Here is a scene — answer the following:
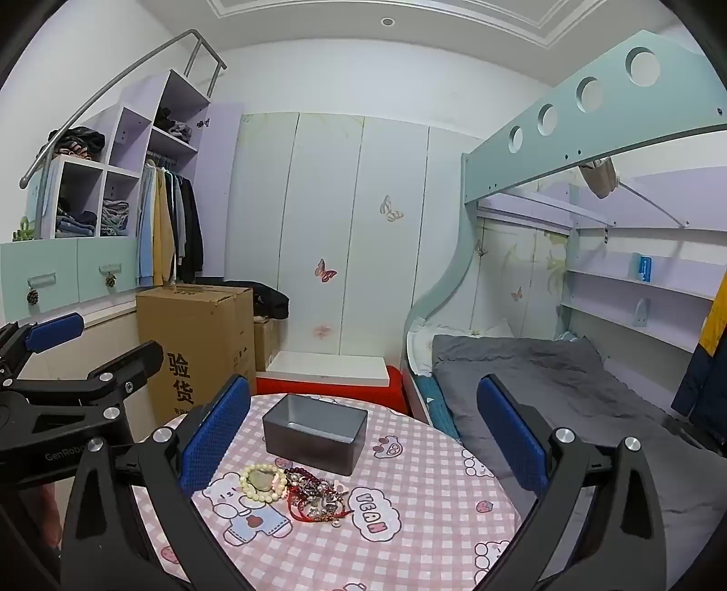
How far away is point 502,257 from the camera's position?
158.3 cm

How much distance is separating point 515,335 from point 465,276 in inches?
21.82

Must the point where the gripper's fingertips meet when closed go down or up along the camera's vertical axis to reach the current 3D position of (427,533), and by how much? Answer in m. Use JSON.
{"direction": "down", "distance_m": 0.250}

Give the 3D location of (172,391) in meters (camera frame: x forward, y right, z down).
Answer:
(0.928, -0.790, 0.395)

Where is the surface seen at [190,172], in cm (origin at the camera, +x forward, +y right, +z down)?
(135.1, -104.1, -74.8)

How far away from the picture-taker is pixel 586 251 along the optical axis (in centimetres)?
143.4

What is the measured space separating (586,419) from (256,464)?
3.465 feet

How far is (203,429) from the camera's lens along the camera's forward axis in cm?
7.4

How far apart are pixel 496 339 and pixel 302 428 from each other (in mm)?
1248

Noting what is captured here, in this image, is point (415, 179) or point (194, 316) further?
point (415, 179)

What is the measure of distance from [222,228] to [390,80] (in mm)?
1394

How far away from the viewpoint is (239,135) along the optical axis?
141.7cm

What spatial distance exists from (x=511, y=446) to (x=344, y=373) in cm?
137.5

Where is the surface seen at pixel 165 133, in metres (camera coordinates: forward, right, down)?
(0.974, -0.985, -0.813)

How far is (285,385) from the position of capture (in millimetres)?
1309

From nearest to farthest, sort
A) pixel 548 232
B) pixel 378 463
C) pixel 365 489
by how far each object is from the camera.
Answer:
pixel 365 489, pixel 378 463, pixel 548 232

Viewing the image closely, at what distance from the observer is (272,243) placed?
5.063 feet

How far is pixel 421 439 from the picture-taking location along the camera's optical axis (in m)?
0.45

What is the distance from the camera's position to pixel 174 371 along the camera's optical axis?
913 millimetres

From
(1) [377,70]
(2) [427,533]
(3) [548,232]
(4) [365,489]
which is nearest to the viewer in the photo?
(2) [427,533]

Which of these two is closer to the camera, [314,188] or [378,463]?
[378,463]

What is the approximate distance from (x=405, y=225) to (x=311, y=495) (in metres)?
1.45

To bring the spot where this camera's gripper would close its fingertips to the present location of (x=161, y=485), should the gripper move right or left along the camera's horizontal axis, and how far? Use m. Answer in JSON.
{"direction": "left", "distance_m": 0.051}

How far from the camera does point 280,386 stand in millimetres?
1304

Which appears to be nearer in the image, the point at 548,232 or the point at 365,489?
the point at 365,489

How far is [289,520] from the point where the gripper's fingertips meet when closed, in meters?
0.28

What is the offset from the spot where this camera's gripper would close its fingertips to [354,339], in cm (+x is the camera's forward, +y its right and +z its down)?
(152.3, -4.8, 22.1)
